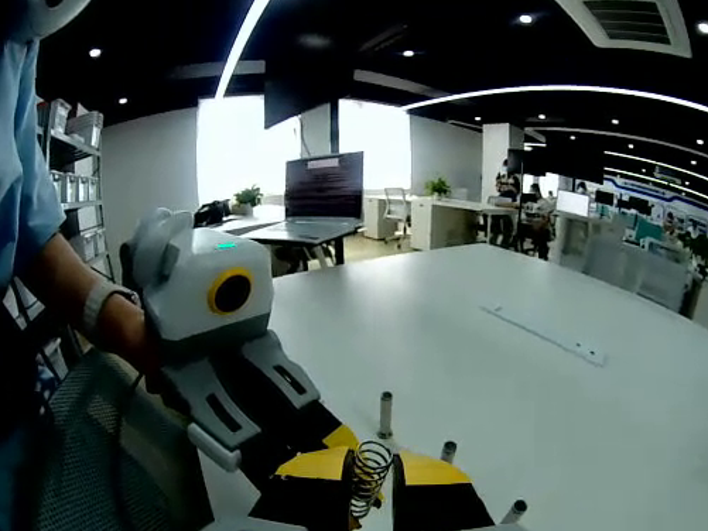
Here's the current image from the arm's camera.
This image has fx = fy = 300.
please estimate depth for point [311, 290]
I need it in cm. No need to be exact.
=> Its depth is about 72 centimetres.
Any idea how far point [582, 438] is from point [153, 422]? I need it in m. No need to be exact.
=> Roughly 0.50 metres.
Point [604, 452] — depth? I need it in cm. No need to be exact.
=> I'd estimate 20 centimetres.
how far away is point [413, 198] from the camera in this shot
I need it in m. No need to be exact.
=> 4.07 metres, roughly.
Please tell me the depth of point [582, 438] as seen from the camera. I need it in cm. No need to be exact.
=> 23 centimetres or so.
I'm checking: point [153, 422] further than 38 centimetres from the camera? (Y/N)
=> N
